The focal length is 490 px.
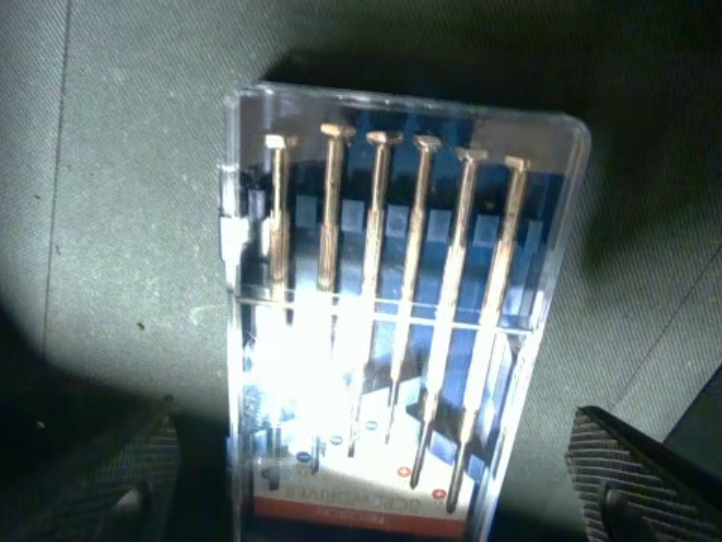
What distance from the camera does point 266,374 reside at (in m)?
0.128

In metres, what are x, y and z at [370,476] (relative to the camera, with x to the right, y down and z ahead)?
(0.003, 0.058, 0.139)

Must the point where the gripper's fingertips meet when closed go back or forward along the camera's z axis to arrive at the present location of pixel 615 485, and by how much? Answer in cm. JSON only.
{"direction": "back", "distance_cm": 1.7}

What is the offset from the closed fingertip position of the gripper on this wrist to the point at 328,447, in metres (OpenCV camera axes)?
(-0.011, 0.015, 0.041)

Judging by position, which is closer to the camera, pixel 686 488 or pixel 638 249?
pixel 686 488

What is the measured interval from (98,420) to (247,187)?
92mm

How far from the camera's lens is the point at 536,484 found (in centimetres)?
14.3

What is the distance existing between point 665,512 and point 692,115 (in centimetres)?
8.0

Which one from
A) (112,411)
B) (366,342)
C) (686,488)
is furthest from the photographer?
(112,411)

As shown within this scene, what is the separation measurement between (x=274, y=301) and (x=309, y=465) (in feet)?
0.172

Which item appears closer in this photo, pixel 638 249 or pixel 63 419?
pixel 638 249

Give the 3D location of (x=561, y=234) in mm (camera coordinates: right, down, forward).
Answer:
(46, -9, 112)

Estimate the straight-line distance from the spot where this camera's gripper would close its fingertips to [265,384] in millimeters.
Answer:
44

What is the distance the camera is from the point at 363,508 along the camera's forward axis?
14.4cm

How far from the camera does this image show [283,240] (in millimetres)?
111

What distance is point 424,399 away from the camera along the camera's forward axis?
0.420ft

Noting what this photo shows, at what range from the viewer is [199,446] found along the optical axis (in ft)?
0.485

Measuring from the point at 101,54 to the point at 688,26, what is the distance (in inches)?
4.82

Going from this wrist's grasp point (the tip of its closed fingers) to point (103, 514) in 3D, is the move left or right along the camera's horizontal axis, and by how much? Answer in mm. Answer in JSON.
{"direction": "left", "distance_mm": 39}

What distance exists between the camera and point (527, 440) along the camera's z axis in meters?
0.137

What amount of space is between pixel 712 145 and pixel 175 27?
0.386ft

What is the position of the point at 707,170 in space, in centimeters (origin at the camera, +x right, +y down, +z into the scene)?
(7.6, -2.2, 10.5)

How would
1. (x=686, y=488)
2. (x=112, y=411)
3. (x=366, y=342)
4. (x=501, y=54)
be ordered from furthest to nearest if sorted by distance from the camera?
(x=112, y=411) > (x=366, y=342) > (x=501, y=54) > (x=686, y=488)

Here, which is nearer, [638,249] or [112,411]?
[638,249]

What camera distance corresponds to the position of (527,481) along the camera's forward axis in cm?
14.3

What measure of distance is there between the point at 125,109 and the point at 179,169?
0.68 inches

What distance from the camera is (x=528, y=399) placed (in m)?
0.131
